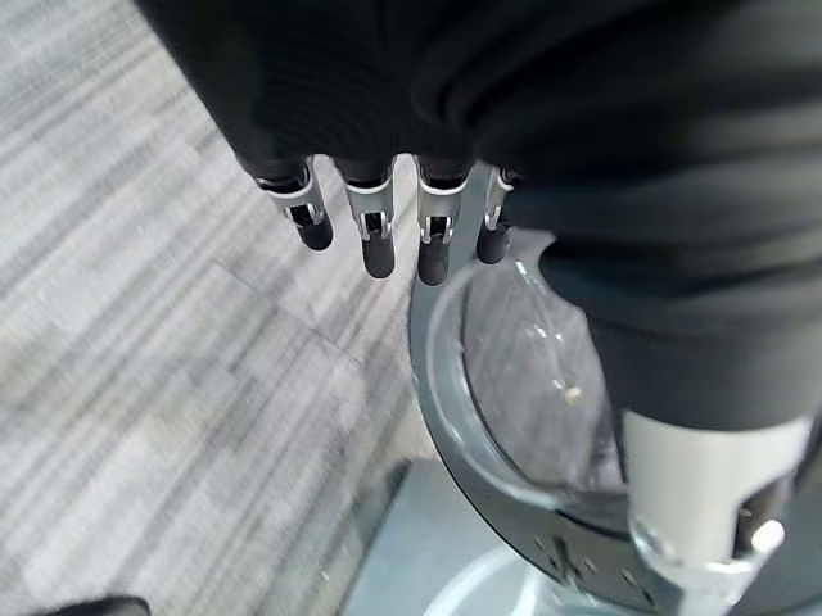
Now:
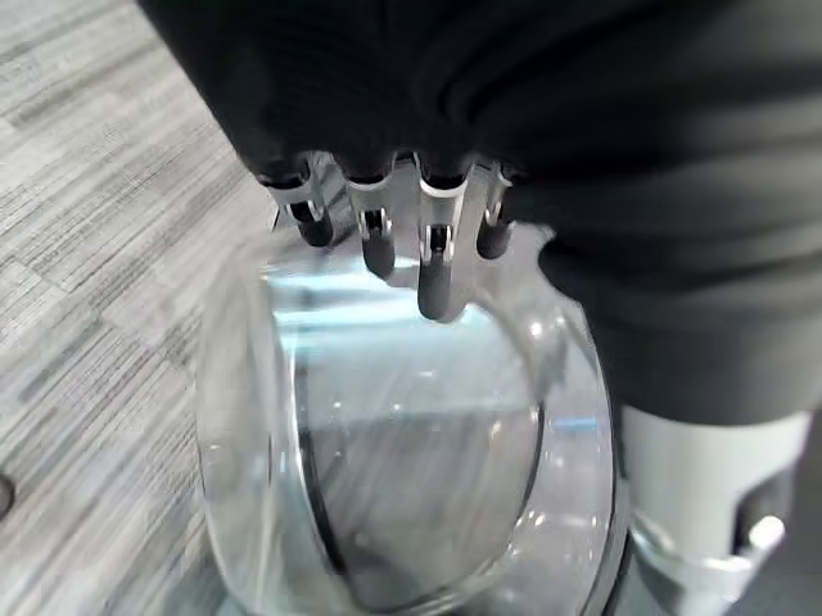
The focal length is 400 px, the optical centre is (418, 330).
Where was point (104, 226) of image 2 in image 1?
[272, 230]
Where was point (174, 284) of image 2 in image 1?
[324, 275]
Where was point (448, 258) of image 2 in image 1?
moved
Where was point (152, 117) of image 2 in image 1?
hidden
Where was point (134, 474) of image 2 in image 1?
[310, 429]
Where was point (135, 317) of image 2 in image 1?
[300, 304]
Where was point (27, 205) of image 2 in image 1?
[218, 216]
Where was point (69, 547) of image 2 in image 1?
[272, 485]
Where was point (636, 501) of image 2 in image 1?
on the gripper
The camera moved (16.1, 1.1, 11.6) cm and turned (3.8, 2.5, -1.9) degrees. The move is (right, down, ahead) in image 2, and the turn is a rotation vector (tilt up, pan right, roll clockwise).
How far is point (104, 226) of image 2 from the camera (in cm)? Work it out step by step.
Same point in image 1: (272, 230)
Lens distortion: small
Without the rotation = (272, 230) rotated by (-3.8, -2.5, 1.9) degrees = (257, 251)
Shift in x = 257 − 104 = 153 px
Pixels from centre = 257 − 418 = -161 px
Depth = (focal length × move right − pixels from centre × move ahead) ÷ shift = (400 × 16.1 − (-161) × 11.6) ÷ 153 = (6440 − (-1867.6)) ÷ 153 = 8307.6 ÷ 153 = 54.3 cm
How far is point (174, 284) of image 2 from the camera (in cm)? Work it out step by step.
Same point in image 1: (324, 275)
Lens distortion: small
Without the rotation = (324, 275) rotated by (-3.8, -2.5, 1.9) degrees = (308, 298)
Shift in x = 308 − 174 = 134 px
Pixels from centre = 308 − 418 = -110 px
Depth = (focal length × move right − pixels from centre × move ahead) ÷ shift = (400 × 16.1 − (-110) × 11.6) ÷ 134 = (6440 − (-1276)) ÷ 134 = 7716 ÷ 134 = 57.6 cm
